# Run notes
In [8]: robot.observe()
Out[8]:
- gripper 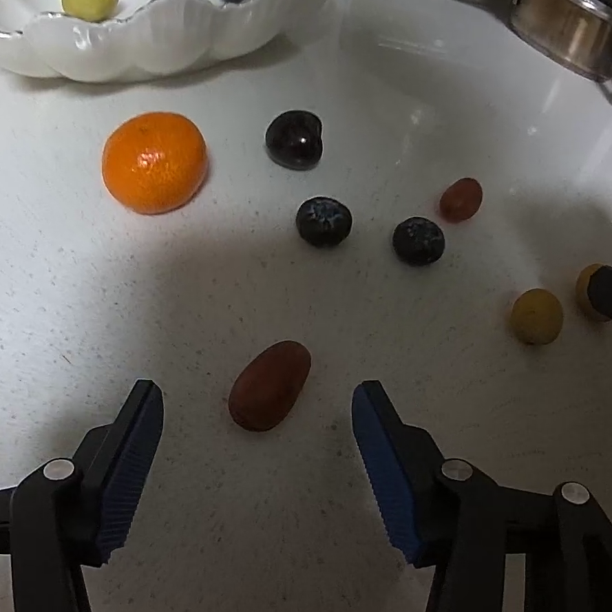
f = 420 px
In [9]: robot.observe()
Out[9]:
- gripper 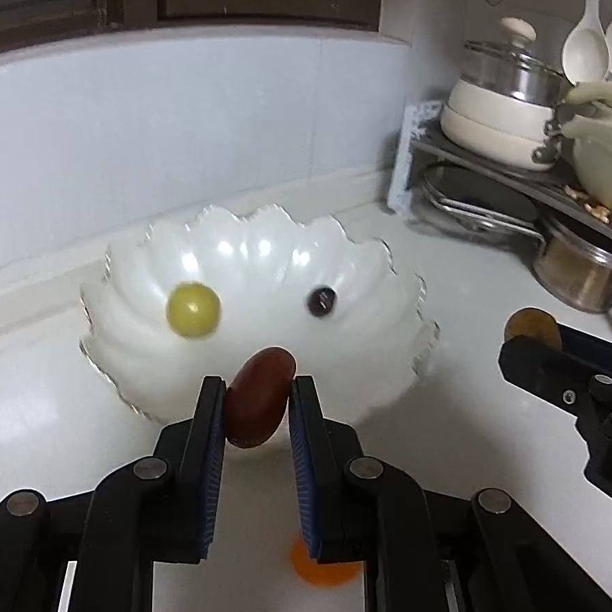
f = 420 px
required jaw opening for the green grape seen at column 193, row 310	0.047 metres
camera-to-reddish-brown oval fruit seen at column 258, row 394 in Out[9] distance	0.115 metres
